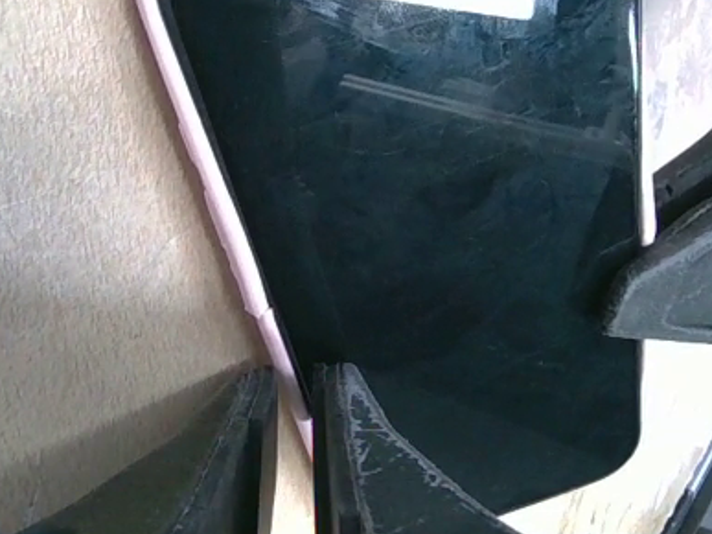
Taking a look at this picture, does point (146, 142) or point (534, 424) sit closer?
point (146, 142)

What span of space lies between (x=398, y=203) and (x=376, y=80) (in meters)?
0.02

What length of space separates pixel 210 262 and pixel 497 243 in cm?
5.3

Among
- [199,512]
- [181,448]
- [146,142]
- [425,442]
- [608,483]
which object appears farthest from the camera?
[608,483]

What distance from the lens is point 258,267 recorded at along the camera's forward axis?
0.443ft

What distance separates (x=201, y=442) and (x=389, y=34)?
68 millimetres

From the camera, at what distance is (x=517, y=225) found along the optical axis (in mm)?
147

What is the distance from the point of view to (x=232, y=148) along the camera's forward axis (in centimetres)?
12.4

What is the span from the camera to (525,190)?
5.67 inches

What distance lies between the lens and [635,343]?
168 mm

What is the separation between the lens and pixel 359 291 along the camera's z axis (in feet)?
0.47

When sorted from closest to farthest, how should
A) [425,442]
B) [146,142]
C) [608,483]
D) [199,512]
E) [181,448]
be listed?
[199,512]
[181,448]
[146,142]
[425,442]
[608,483]

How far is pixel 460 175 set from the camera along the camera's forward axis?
5.49 inches

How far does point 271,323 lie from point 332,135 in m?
0.04

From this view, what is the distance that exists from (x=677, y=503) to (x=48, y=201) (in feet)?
1.62

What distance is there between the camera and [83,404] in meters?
0.12

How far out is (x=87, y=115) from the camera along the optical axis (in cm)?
11.2

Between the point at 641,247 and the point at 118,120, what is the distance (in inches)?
4.00

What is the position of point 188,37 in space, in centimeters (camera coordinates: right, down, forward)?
(-2.5, -3.3, 11.4)

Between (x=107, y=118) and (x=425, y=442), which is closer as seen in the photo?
(x=107, y=118)

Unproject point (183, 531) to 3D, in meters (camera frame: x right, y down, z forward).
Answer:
(-0.016, 0.025, 0.074)

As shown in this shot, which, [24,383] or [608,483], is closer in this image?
[24,383]

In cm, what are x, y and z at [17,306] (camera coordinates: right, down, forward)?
(-4.7, 0.6, 11.0)
